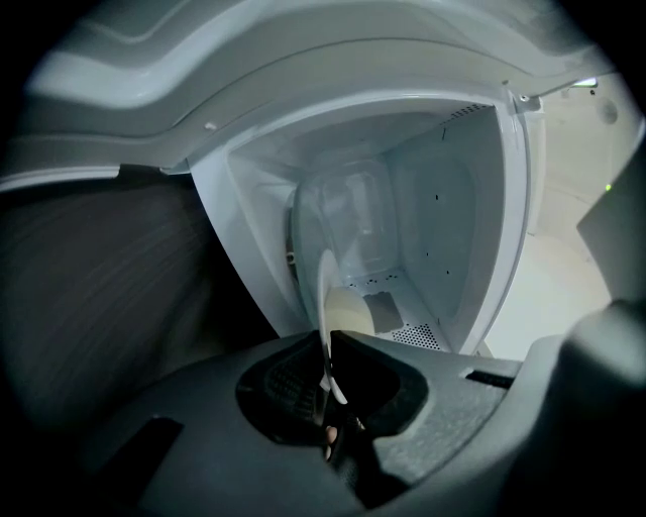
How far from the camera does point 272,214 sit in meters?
0.131

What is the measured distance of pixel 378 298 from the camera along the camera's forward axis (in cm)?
31.6

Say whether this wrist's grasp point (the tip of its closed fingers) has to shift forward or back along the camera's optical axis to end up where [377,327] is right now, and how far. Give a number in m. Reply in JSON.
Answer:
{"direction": "forward", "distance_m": 0.141}

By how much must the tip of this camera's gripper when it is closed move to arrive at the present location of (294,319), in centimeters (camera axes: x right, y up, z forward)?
(-3.5, -0.3, 1.7)

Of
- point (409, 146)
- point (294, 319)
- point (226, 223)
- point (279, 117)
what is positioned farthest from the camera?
point (409, 146)

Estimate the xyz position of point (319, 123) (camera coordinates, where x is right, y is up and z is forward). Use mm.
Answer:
(-3, 87, 82)

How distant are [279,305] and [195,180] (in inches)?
4.36

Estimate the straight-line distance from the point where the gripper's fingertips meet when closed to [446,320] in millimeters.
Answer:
196

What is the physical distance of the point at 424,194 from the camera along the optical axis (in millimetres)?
200

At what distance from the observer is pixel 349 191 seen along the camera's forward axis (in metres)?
0.320

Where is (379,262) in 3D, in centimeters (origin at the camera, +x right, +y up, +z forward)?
(14.2, -1.7, 38.3)

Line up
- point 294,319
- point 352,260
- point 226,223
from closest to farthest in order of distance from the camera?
point 226,223 → point 294,319 → point 352,260

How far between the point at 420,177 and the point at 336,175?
171mm

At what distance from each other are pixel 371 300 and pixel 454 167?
277mm

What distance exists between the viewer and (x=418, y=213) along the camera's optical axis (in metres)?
0.238

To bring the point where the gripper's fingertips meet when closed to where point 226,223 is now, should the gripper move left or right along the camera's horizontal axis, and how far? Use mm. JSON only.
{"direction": "left", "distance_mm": 73}

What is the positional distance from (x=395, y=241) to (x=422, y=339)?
0.230 m

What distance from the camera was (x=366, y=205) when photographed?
0.331 m

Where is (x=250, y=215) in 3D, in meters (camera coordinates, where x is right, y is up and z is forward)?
(-0.050, 0.027, 0.096)

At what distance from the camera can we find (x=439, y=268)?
0.209 m

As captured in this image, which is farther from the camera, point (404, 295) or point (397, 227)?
point (397, 227)

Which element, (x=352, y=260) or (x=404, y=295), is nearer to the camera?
(x=404, y=295)

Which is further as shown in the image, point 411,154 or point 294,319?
point 411,154

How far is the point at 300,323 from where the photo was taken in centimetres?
12.9

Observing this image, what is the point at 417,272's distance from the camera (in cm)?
28.9

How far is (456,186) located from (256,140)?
0.189m

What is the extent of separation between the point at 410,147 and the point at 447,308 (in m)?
0.242
